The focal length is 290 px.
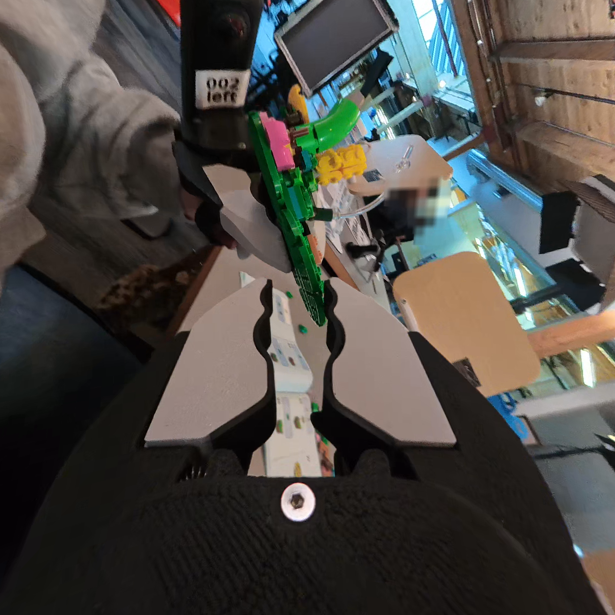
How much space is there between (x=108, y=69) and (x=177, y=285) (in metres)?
0.506

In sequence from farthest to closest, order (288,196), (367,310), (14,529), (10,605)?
(14,529) → (288,196) → (367,310) → (10,605)

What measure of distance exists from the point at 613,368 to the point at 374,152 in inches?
180.52

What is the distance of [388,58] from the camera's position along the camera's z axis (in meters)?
1.710

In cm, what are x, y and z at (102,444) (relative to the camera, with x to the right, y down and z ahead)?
(-4.4, 2.9, 6.2)

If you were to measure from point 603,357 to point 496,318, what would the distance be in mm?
4463

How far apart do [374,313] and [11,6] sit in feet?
0.762

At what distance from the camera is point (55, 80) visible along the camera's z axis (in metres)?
0.182

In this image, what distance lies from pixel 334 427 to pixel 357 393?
0.40 inches

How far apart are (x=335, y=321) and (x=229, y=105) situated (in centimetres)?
21.3

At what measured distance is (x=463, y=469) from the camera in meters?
0.060

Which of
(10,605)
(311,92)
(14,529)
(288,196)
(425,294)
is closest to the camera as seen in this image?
(10,605)

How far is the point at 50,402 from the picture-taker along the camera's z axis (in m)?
0.319

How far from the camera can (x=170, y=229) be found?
4.456ft

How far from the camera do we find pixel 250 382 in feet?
0.251

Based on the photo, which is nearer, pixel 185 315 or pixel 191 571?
pixel 191 571

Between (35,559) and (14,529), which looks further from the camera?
(14,529)

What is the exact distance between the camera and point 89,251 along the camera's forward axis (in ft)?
3.279

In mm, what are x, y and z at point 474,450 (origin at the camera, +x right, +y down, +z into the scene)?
(35, 30, 63)

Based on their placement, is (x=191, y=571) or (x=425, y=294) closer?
(x=191, y=571)

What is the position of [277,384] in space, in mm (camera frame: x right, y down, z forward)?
(-44, 110, 422)

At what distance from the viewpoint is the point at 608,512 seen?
278.0cm

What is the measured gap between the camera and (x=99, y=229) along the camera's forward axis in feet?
3.477
